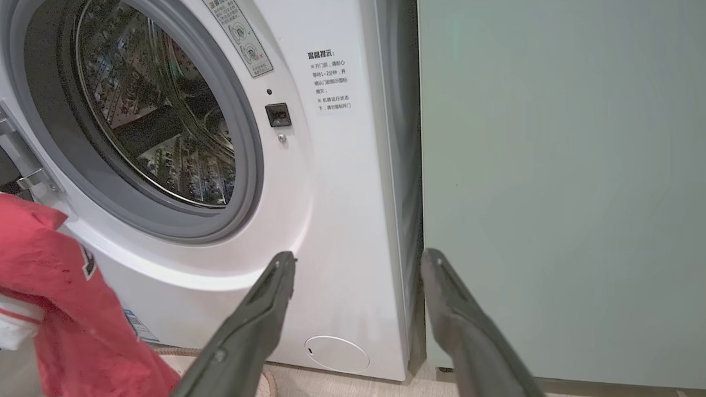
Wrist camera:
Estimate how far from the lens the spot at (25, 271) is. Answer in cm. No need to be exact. 20 cm, roughly.
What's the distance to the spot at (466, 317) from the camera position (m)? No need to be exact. 0.07 m from the camera.
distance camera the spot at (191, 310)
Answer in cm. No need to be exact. The camera is 54 cm from the spot at (191, 310).
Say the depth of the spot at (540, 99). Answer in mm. Depth: 241 mm.
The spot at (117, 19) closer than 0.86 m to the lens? Yes.
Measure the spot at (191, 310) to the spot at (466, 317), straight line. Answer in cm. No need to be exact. My estimate is 58 cm.
